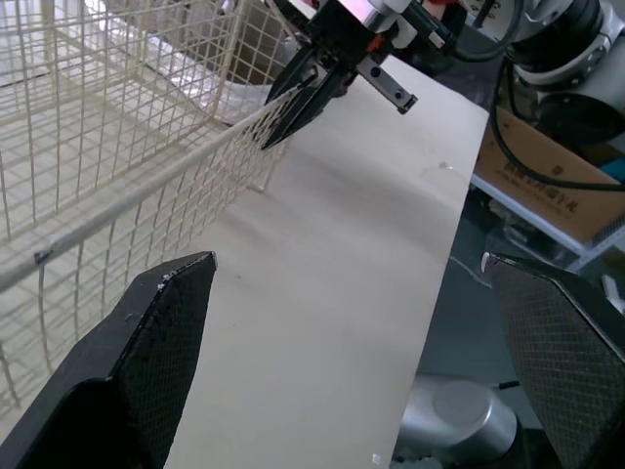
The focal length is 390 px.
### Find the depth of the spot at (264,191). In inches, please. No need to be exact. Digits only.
12

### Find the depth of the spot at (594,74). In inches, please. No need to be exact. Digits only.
11

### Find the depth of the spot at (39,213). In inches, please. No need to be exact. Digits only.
9

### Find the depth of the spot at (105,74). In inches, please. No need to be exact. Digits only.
12

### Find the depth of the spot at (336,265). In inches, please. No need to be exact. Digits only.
12

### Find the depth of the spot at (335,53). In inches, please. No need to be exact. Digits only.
10

